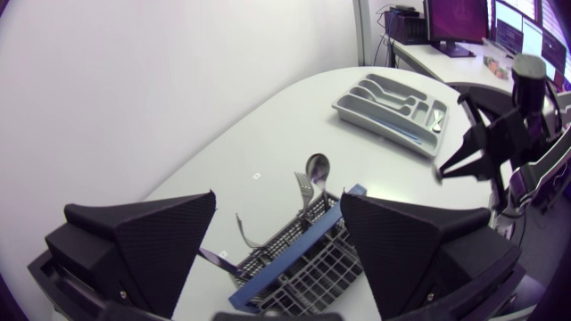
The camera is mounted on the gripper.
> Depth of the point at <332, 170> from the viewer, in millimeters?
510 millimeters.
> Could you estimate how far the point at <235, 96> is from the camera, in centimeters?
74.2 centimeters.
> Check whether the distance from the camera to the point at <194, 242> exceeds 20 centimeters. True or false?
False.
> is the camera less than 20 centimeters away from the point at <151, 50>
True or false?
False.
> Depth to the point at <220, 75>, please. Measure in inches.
26.1 inches.
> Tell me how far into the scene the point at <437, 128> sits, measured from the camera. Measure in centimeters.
49.2 centimeters.
